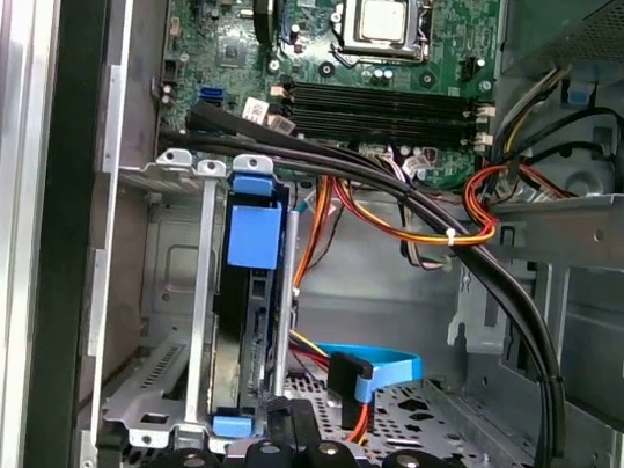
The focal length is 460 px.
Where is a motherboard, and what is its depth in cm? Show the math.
Location: (364, 48)
Edge pixels: (166, 42), (493, 72)
Size in pixels = √((493 - 166)² + (72 - 42)²) = 328 px
Physical size ≈ 24.4 cm
Distance from the camera = focal length · physical size / size in pixels = 460 · 24.4 / 328 = 34.2 cm
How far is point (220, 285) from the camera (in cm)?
20.2
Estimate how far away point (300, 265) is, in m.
0.286
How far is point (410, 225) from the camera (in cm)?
28.7
